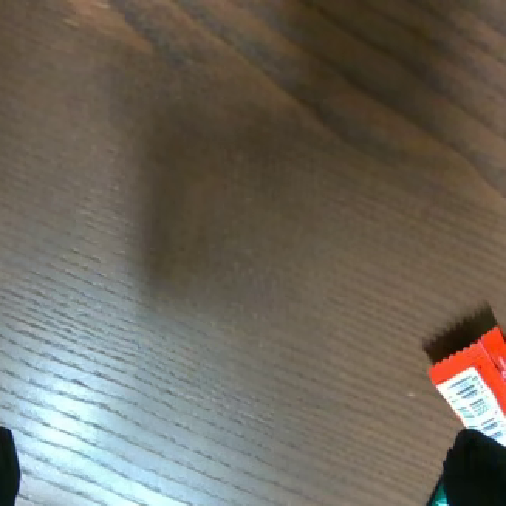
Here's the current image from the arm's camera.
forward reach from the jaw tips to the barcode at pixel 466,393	8.3 centimeters.
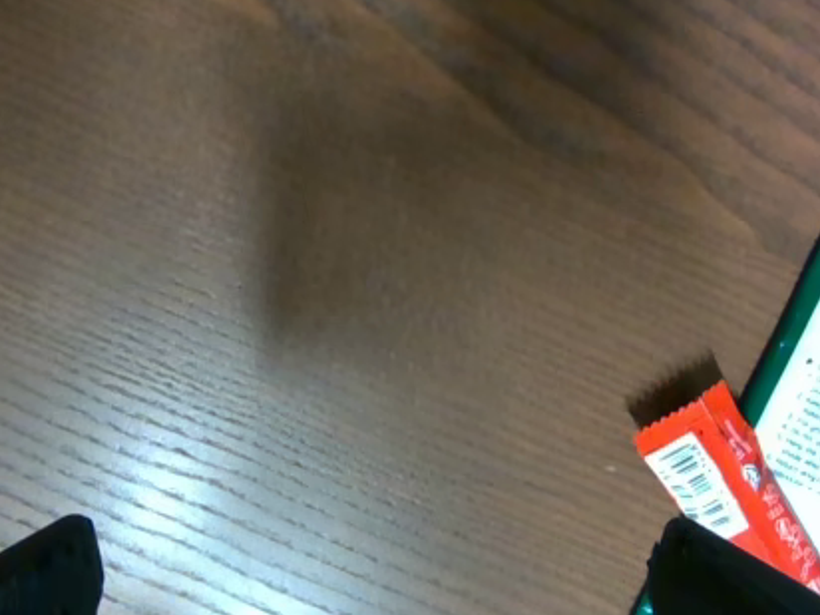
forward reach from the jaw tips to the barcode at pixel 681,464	8.3 centimeters.
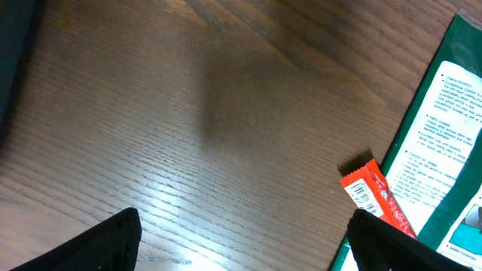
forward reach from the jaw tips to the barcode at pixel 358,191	8.3 centimeters.
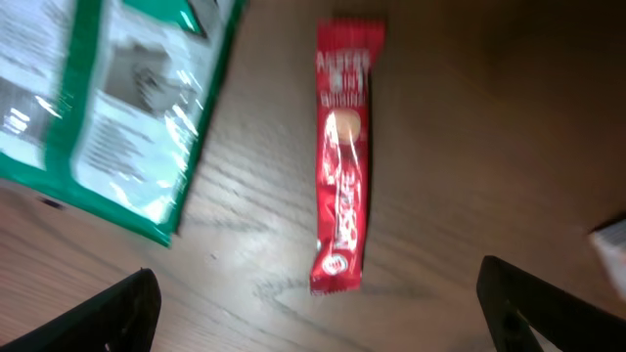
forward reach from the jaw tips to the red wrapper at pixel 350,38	9.6 centimeters.
